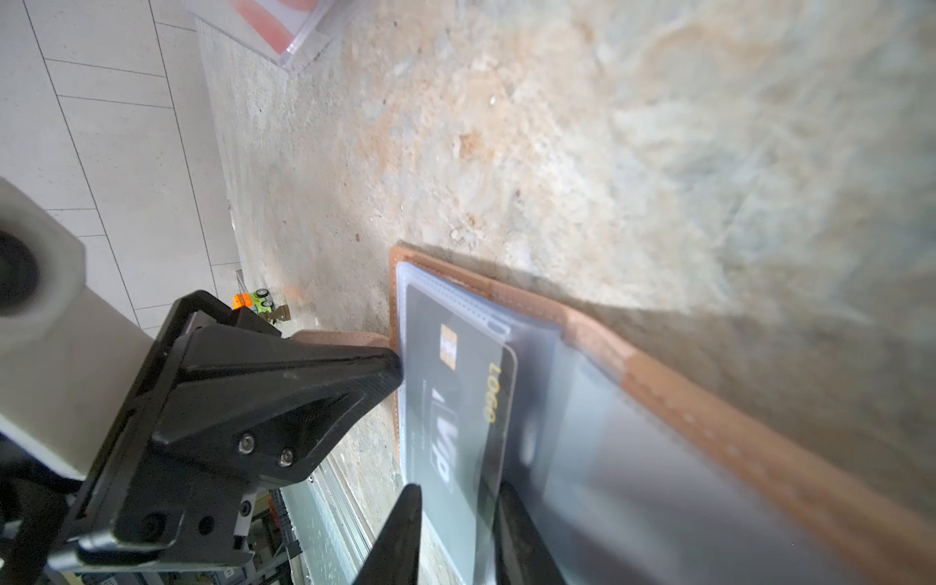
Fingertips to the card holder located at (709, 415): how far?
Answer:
Around 6.7 centimetres to the card holder located at (709, 415).
